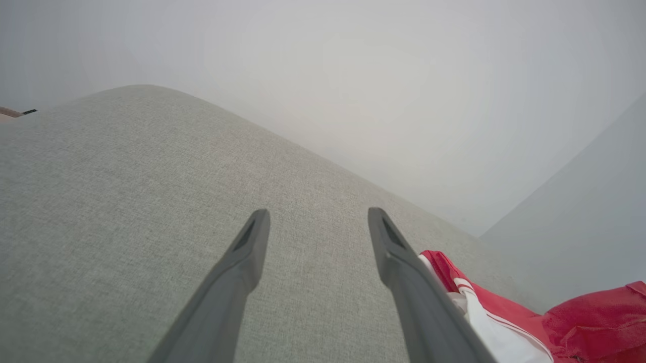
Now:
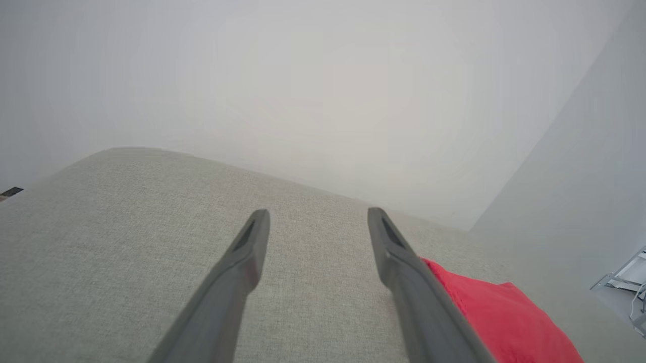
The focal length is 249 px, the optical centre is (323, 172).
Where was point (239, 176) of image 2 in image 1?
[266, 137]
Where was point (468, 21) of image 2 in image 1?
[528, 23]
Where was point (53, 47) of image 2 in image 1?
out of view
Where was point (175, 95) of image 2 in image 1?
[210, 43]
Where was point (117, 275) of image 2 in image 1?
[141, 208]
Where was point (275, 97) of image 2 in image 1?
[312, 65]
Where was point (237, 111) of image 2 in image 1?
[270, 72]
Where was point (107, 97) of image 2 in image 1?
[141, 33]
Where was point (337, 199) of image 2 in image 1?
[359, 180]
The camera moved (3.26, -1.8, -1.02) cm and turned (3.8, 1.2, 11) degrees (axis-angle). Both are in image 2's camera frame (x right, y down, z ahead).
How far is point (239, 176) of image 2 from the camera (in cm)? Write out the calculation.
Match in image 1: (266, 137)
Lens distortion: small
With the camera's turn undone = (266, 137) rotated by (-3.8, -1.2, -11) degrees = (257, 165)
Parallax in x = 257 - 239 = 18 px
Pixels from centre = 257 - 323 = -66 px
Depth = (focal length × move right - pixels from centre × move ahead) / parallax = (249 × 3.26 - (-66) × (-1.02)) / 18 = (811.74 - 67.32) / 18 = 744.42 / 18 = 41.4 cm
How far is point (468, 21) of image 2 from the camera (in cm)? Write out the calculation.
Match in image 1: (528, 23)
Lens distortion: too large to triangulate
Depth ≈ 53.0 cm
